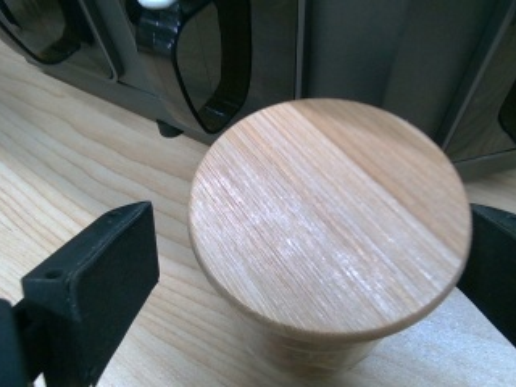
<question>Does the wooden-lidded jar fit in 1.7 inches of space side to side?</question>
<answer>no</answer>
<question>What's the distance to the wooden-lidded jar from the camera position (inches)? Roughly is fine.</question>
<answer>3</answer>
